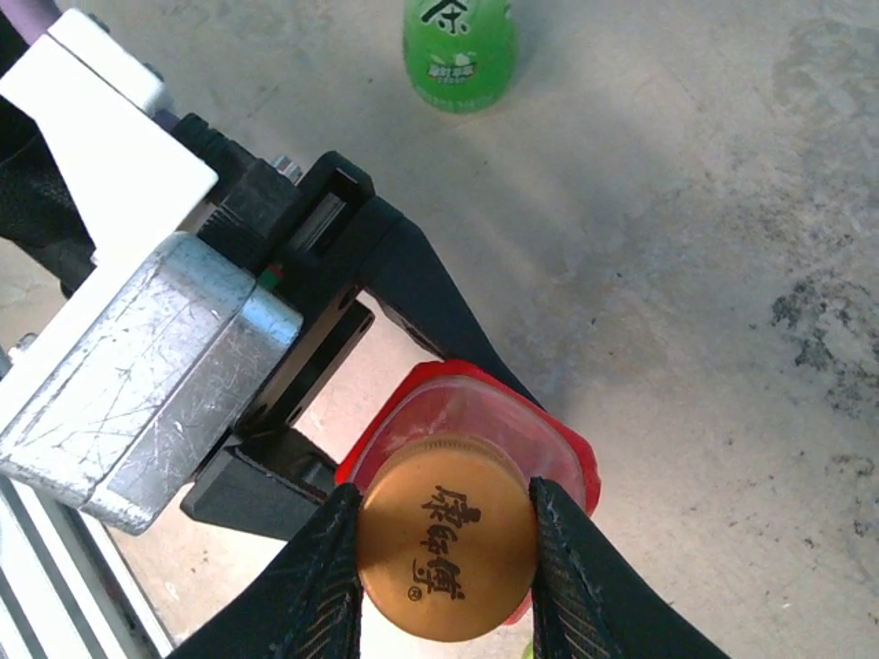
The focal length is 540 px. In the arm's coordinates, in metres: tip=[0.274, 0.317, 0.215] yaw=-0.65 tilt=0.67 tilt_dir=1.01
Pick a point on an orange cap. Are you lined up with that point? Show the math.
Orange cap: pixel (445, 549)
Going straight down, the gripper lands at: (448, 509)
Offset right in the picture: about 0.000 m
Offset up in the picture: about -0.004 m
Picture right, in the arm's axes = (cos(yaw), sin(yaw)) = (cos(-0.65), sin(-0.65)) = (0.796, -0.605)
Picture up, in the arm's axes = (-sin(yaw), cos(yaw)) = (0.605, 0.796)
Move = offset right * picture right + offset up * picture up = 0.000 * (0.796, -0.605) + (-0.004) * (0.605, 0.796) = (-0.002, -0.003) m
New position = tip + move = (0.274, 0.317) + (-0.002, -0.003) = (0.272, 0.314) m
Distance to move = sqrt((-0.002)^2 + (-0.003)^2) = 0.004 m
Lined up (within 0.02 m)? 0.004 < 0.02, so yes
